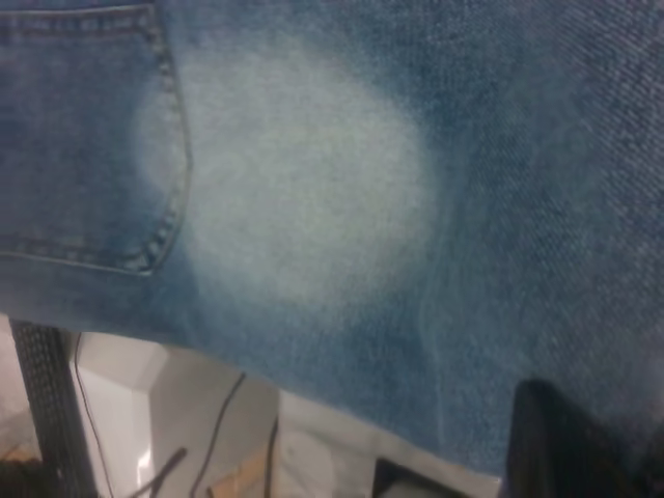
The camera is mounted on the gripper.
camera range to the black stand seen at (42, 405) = 108 cm
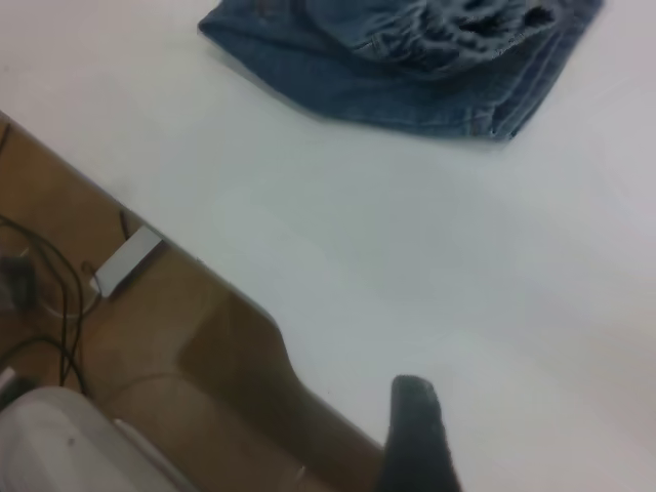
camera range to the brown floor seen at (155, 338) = 129 cm
